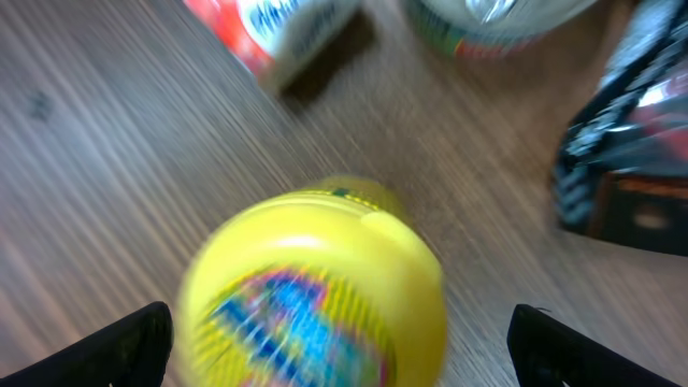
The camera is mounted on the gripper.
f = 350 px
1. how should u move the fingers to reach the yellow canister @ [312, 304] (side, height, depth)
(in m)
To get to the yellow canister @ [312, 304]: 0.005 m to the left, 0.022 m up and 0.018 m back.
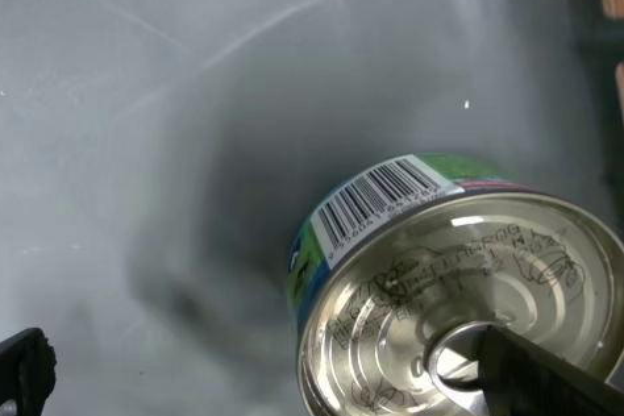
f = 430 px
2. how should u move the fingers to reach the tin can @ [437, 249] (side, height, depth)
(in m)
To get to the tin can @ [437, 249]: 0.036 m to the right, 0.024 m up and 0.004 m forward.
